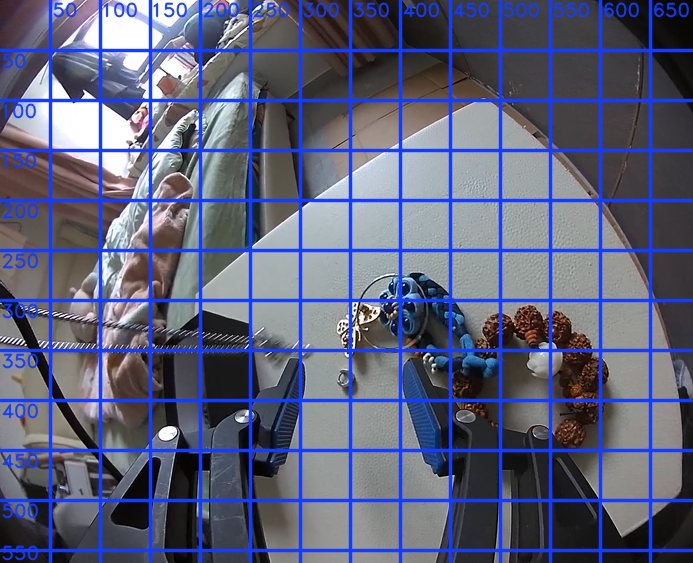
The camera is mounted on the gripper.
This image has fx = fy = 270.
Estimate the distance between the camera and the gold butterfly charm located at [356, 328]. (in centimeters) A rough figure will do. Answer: About 18 cm.
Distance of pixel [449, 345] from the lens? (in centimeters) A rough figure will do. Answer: About 15 cm.
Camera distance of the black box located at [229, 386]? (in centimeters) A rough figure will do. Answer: About 20 cm.
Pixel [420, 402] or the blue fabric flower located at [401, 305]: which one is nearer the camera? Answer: Pixel [420, 402].
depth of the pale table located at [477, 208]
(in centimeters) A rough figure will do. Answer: About 16 cm.
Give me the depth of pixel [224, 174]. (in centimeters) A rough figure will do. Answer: About 53 cm.
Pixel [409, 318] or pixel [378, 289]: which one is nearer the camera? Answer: Pixel [409, 318].
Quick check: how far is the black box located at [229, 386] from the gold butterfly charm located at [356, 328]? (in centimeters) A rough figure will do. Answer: About 12 cm.
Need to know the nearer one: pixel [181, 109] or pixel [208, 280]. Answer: Pixel [208, 280].
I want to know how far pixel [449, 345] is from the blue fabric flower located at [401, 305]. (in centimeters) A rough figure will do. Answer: About 4 cm.
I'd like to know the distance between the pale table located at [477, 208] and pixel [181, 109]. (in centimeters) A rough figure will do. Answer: About 177 cm.
